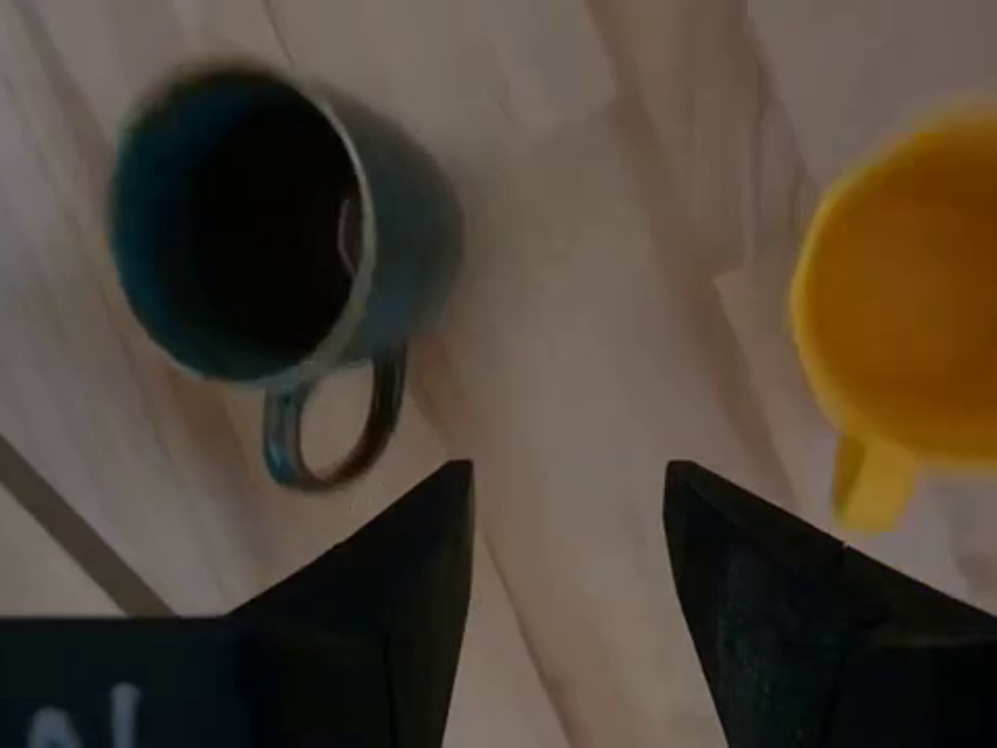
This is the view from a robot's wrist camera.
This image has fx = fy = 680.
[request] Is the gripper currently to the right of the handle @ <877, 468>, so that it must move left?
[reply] no
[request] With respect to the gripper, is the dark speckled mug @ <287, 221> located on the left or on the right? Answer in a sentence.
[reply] To bring the tool in line with the dark speckled mug @ <287, 221>, nudge it left.
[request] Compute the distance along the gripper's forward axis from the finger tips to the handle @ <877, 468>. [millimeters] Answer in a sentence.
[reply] Ignoring sideways offset, the handle @ <877, 468> is ahead of the fingertips along the gripper's pointing direction by 58 mm.
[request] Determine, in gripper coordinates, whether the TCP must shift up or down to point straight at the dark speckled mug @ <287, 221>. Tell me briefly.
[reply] Shift up.
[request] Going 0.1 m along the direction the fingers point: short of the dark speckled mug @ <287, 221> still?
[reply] yes
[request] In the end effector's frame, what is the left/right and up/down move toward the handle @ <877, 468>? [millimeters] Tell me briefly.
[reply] Move 82 mm to the right and 25 mm down.
